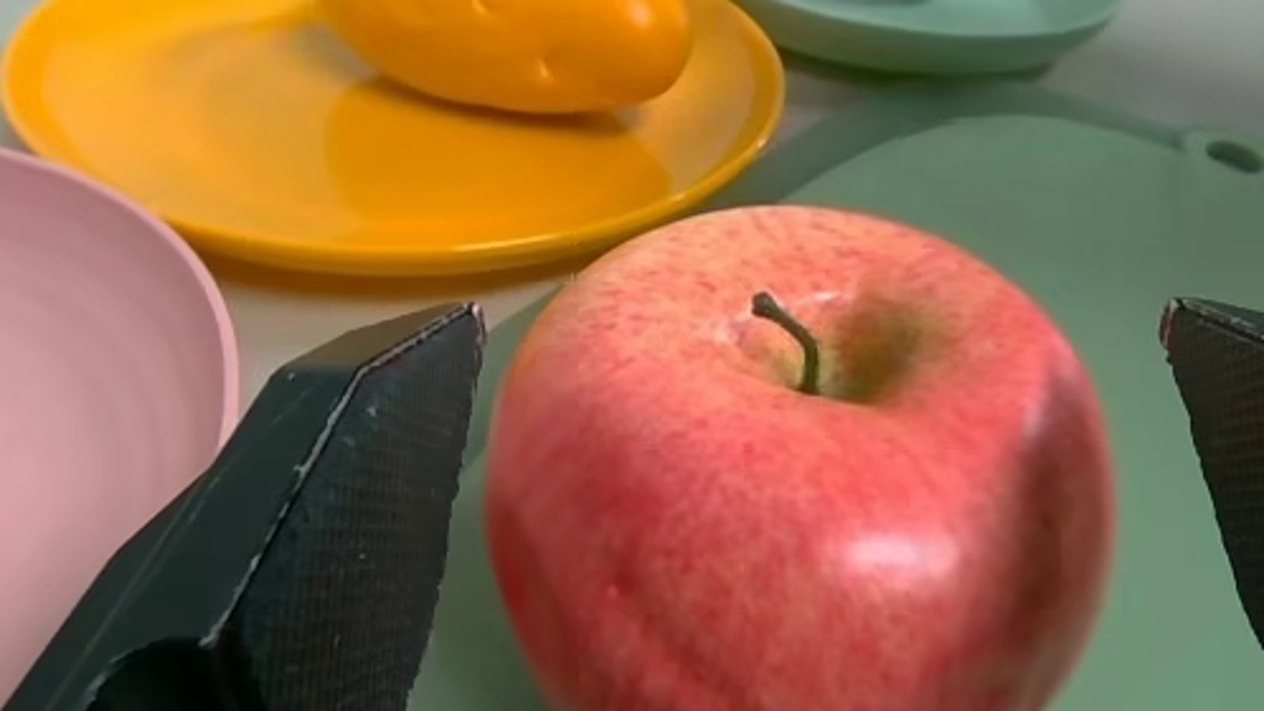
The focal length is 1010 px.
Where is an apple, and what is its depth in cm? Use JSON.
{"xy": [800, 478], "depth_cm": 10.0}
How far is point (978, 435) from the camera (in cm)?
10.6
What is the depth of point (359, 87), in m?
0.277
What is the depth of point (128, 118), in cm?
24.4
